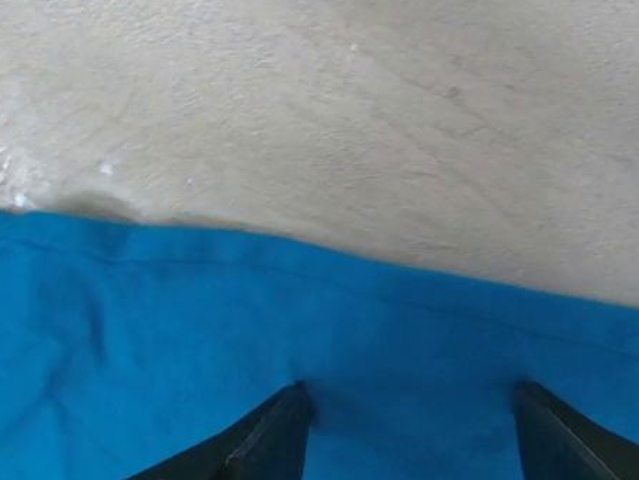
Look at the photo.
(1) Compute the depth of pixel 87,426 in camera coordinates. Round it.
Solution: 17 cm
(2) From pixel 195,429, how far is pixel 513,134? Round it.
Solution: 11 cm
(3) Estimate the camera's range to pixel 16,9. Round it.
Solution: 14 cm
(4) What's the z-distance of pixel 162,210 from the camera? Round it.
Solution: 15 cm
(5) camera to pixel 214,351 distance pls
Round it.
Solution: 15 cm
